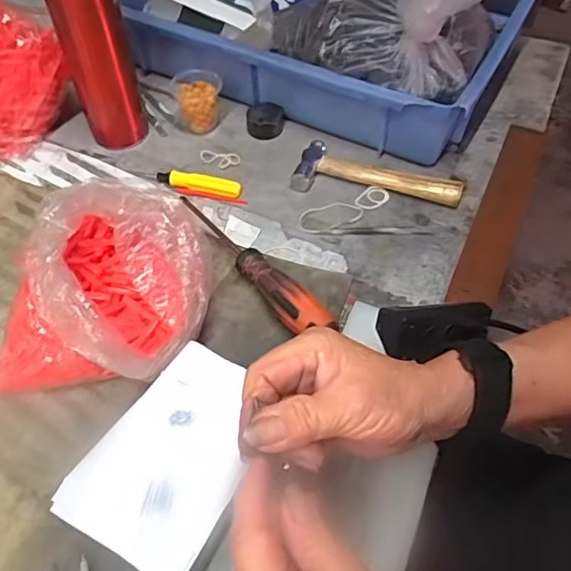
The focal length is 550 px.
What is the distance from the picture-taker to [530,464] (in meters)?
0.294

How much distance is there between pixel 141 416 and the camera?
13.89 inches

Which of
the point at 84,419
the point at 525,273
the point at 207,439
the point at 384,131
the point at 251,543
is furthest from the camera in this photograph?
the point at 525,273

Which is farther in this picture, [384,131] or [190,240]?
[384,131]

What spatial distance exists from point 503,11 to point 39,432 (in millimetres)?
663

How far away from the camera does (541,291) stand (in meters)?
1.233

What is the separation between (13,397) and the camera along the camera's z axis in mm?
403

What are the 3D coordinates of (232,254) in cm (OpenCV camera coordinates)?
(-4.6, -2.7, 47.4)

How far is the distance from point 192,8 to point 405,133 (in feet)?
0.847

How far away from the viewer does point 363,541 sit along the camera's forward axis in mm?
346

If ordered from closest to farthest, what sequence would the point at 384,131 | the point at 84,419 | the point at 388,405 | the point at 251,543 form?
1. the point at 251,543
2. the point at 388,405
3. the point at 84,419
4. the point at 384,131

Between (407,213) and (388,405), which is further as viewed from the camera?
(407,213)

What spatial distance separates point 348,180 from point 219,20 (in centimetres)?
21.7

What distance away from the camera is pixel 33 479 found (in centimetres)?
37.0

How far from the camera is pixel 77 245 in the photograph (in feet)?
1.439

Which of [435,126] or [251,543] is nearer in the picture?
[251,543]

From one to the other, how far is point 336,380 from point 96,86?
1.322 feet

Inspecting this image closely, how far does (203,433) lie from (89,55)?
1.179ft

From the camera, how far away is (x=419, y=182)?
51.6 centimetres

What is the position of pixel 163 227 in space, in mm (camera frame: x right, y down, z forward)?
(-92, -44, 414)

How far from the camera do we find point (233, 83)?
1.948ft

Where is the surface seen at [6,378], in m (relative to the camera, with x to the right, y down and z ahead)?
(-0.204, 0.068, 0.400)

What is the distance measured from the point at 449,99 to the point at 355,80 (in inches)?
3.50
